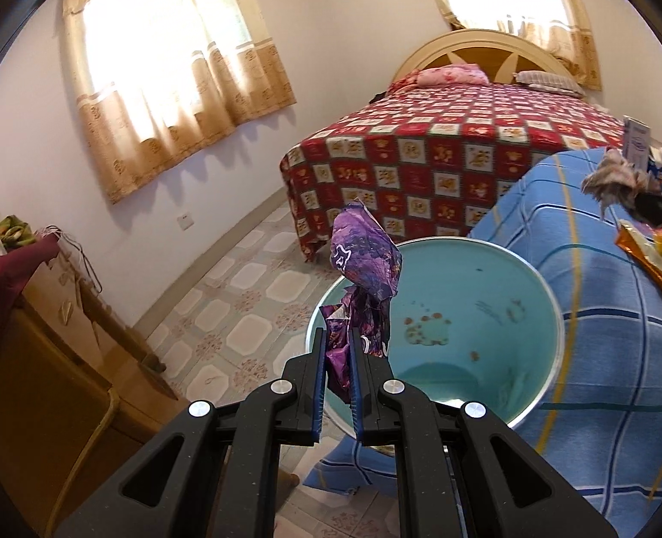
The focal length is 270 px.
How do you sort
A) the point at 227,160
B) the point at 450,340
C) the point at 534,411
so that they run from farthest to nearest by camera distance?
1. the point at 227,160
2. the point at 450,340
3. the point at 534,411

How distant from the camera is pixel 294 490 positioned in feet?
1.803

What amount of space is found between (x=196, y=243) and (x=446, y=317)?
1547mm

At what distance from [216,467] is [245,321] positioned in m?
1.169

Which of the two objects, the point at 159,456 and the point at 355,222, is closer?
the point at 159,456

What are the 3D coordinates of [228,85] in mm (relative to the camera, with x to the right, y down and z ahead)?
(-641, -1141, 1266)

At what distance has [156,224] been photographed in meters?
1.239

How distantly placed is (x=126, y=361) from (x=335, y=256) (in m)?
0.571

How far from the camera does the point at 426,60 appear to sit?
5.882ft

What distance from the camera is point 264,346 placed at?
3.318 ft

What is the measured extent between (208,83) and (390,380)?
1.742 meters

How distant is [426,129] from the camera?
64.2 cm

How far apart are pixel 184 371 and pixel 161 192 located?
0.962 meters

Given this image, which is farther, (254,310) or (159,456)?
(254,310)

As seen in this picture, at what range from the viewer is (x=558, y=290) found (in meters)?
0.179

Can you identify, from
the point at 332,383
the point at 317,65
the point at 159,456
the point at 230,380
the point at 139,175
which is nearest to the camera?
the point at 159,456

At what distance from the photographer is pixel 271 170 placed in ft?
6.219

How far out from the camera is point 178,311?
134.5 cm

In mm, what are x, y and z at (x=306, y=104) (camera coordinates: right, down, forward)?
(-221, -1465, 2032)

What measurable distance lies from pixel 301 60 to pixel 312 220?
1.831 metres

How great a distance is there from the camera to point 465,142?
589 mm

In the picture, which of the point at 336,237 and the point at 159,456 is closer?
the point at 159,456

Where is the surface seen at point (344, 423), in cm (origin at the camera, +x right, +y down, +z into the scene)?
(0.9, 10.3, 15.5)
